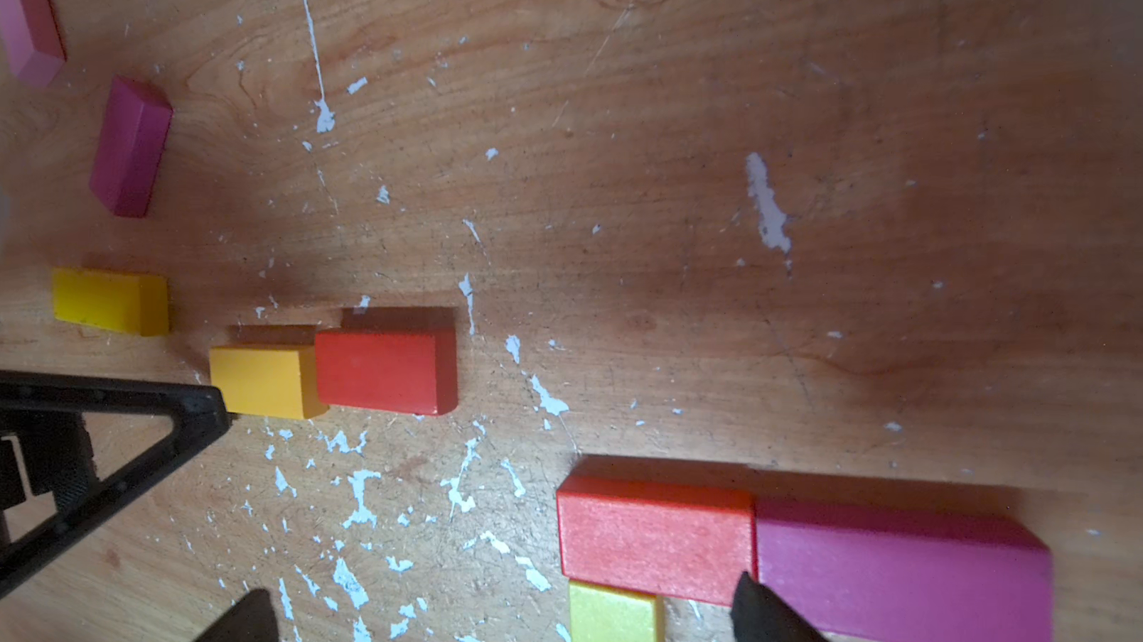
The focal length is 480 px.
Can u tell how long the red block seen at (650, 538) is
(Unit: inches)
2.3
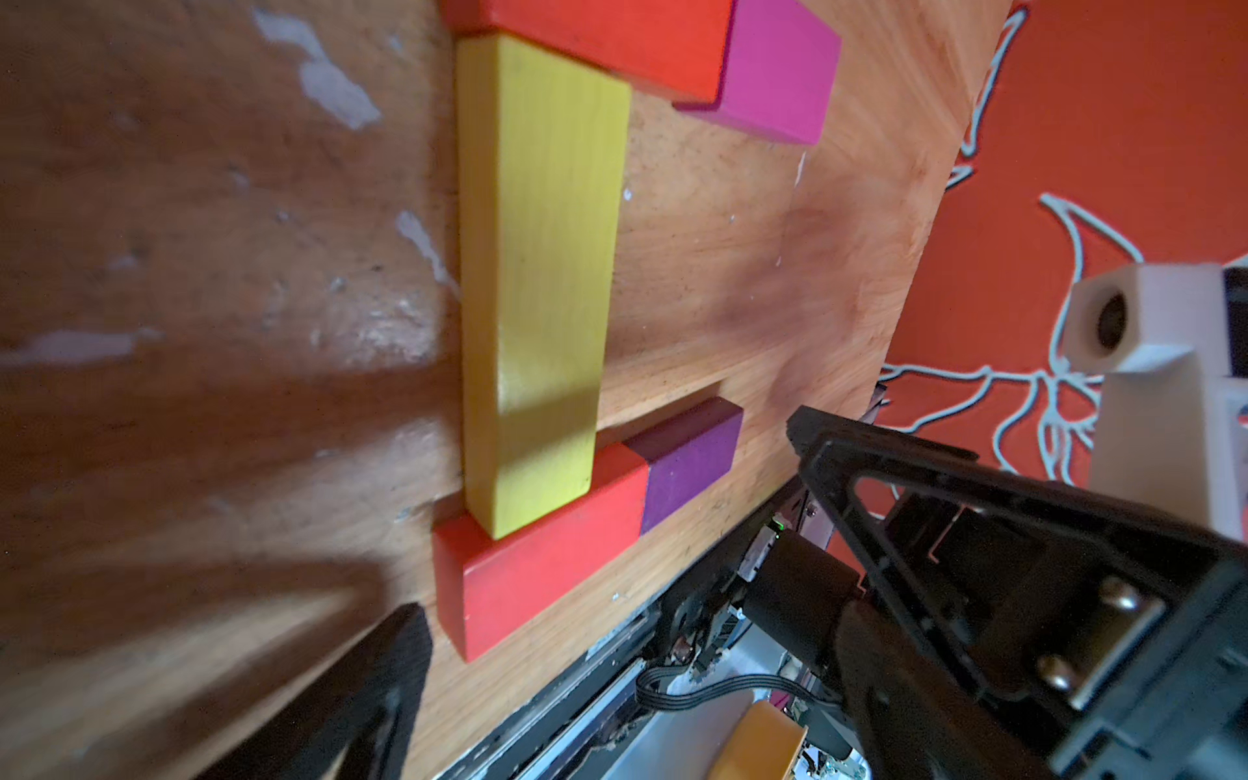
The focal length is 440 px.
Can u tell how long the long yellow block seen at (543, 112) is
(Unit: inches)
3.4
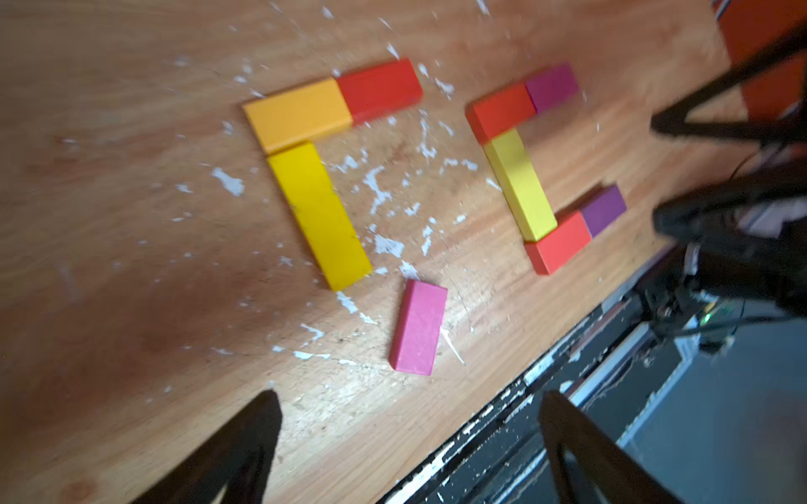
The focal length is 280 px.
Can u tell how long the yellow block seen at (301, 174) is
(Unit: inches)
3.6
